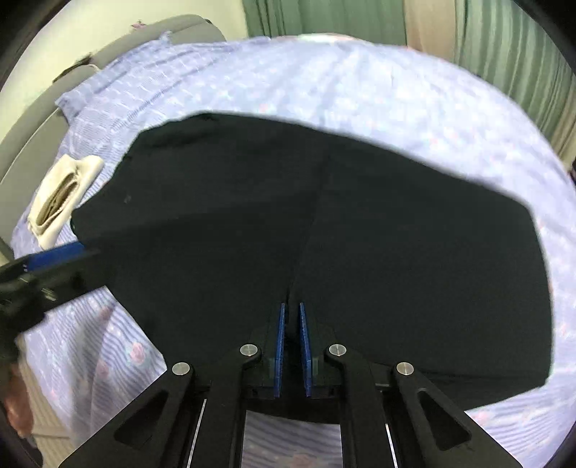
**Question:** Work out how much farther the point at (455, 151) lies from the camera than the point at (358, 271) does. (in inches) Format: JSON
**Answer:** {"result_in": 2.8}

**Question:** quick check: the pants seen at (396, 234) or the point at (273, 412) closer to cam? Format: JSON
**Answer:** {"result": "point at (273, 412)"}

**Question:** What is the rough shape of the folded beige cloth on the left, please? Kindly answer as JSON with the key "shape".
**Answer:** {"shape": "rectangular"}

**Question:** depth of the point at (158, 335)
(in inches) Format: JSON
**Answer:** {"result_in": 5.3}

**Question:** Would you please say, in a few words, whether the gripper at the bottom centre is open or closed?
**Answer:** Nearly closed, with a narrow gap

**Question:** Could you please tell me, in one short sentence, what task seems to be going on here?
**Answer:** A dark garment spread out on a bed seems to be getting folded.

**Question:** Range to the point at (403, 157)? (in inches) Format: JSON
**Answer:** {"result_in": 7.9}

